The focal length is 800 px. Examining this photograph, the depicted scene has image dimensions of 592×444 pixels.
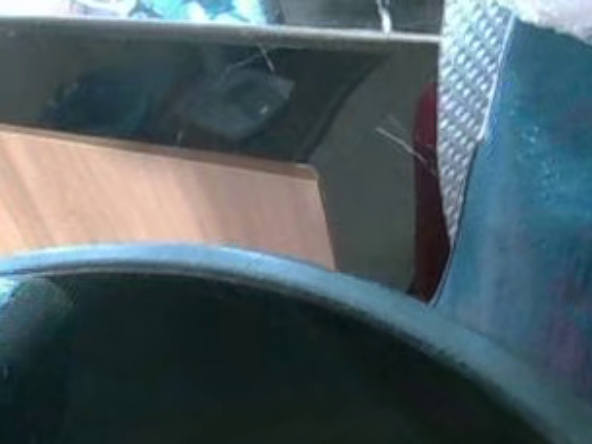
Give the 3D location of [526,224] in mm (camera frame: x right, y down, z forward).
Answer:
(94, 1, 326)

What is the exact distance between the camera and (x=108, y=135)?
58.2 cm

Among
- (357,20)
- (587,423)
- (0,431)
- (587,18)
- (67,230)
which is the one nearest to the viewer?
(0,431)

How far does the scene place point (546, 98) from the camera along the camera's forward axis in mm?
282

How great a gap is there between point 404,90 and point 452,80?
0.211 feet

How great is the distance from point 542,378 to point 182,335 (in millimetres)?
95

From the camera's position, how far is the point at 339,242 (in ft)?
1.767

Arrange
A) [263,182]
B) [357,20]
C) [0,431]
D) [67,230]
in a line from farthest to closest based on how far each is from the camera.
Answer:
1. [67,230]
2. [263,182]
3. [357,20]
4. [0,431]

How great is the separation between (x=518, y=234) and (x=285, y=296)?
0.604 ft

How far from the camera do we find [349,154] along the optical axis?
474 mm

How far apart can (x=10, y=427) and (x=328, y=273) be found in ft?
0.348

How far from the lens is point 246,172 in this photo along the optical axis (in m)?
0.534

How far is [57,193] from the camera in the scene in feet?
2.274

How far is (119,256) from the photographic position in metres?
0.193

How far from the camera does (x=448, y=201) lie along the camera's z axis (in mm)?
428

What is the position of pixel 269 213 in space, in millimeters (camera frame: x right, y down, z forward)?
(-19, -6, 550)

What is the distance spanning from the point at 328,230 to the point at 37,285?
1.465ft

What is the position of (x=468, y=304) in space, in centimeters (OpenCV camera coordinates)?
(8.9, 4.3, 41.0)

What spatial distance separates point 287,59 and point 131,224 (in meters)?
0.276

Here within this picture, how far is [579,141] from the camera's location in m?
0.279

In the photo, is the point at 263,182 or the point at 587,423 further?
the point at 263,182

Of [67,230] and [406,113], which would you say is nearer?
[406,113]

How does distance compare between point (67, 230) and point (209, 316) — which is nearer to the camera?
point (209, 316)
